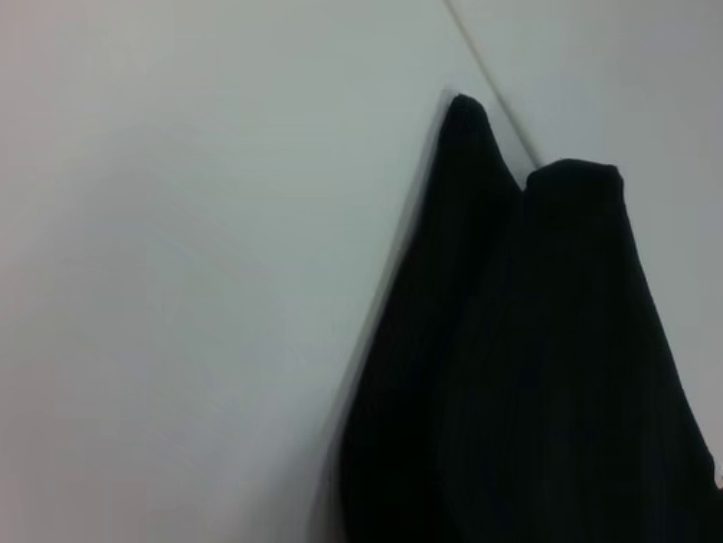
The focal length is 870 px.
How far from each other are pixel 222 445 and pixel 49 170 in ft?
0.21

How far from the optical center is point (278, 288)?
8.09 inches

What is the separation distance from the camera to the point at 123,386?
163 millimetres

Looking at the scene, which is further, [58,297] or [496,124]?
[496,124]

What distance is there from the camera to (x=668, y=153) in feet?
1.62

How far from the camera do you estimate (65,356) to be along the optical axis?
0.505 ft

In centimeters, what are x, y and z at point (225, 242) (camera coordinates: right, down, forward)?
(-3.0, -0.6, 19.3)

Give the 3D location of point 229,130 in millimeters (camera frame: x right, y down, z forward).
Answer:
(-30, -33, 201)

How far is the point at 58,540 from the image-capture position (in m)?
0.15

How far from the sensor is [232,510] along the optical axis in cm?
18.0

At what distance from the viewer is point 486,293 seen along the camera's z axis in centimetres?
26.5

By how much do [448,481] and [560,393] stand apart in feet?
0.25

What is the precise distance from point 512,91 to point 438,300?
0.385 ft

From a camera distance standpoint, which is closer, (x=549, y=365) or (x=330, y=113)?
(x=330, y=113)

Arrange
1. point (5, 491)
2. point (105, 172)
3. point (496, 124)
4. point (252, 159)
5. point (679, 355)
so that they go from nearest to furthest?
point (5, 491), point (105, 172), point (252, 159), point (496, 124), point (679, 355)

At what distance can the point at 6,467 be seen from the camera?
141mm

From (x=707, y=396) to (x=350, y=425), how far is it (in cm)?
32.0

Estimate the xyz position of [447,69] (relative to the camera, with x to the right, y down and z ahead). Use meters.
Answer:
(0.028, -0.067, 0.296)

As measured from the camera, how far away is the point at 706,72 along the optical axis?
0.60 m

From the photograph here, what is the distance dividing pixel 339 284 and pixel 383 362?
0.96 inches

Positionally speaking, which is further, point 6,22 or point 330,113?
point 330,113

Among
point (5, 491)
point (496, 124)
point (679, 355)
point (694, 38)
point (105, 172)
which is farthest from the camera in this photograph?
point (694, 38)

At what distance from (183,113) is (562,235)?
0.487ft
